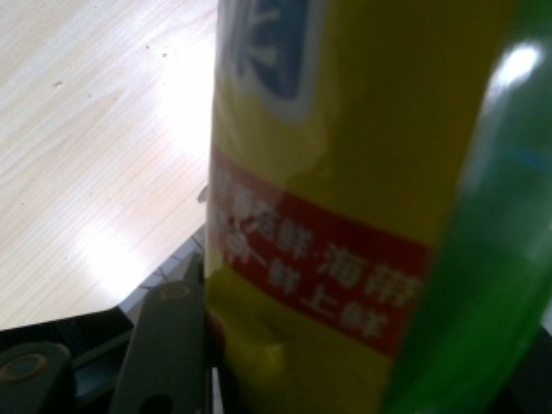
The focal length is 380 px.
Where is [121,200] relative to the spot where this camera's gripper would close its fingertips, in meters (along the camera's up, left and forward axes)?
(0.015, 0.162, 0.259)

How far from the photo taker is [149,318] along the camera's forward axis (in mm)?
76

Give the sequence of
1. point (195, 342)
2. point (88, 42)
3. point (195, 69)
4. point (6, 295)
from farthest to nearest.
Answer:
point (6, 295) > point (195, 69) > point (88, 42) > point (195, 342)

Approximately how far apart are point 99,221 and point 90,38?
0.208 meters

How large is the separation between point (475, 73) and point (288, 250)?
0.114 ft

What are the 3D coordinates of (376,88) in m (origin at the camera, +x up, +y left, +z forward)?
(0.015, -0.013, 0.048)

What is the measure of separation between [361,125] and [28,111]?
23.3 cm

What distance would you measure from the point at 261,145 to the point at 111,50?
0.689 feet

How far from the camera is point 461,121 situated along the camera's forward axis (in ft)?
0.153

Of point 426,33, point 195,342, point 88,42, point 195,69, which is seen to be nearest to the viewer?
point 426,33

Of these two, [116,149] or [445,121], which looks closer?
[445,121]

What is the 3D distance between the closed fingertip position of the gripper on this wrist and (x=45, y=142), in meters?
0.213

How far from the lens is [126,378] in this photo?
62mm

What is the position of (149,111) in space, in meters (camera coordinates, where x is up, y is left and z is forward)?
(0.076, 0.101, 0.296)

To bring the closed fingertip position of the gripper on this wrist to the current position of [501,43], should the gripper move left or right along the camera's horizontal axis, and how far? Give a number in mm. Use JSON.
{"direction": "right", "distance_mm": 18}

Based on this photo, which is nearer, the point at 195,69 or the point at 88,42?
the point at 88,42

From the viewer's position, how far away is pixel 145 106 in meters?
0.288

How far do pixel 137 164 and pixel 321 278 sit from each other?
31.9 centimetres

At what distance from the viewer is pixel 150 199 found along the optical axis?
412 mm

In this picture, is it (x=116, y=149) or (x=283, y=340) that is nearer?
(x=283, y=340)

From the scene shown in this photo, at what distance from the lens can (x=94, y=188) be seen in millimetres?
323

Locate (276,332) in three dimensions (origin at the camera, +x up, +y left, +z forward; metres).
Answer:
(-0.021, 0.000, 0.064)

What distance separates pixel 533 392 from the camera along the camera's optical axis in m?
0.061

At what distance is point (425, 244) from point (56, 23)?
214mm

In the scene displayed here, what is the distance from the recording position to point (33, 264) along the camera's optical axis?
34.7 centimetres

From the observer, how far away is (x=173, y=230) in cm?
52.8

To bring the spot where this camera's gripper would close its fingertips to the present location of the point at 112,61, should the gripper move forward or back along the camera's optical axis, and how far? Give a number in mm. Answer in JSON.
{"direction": "forward", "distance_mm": 119}
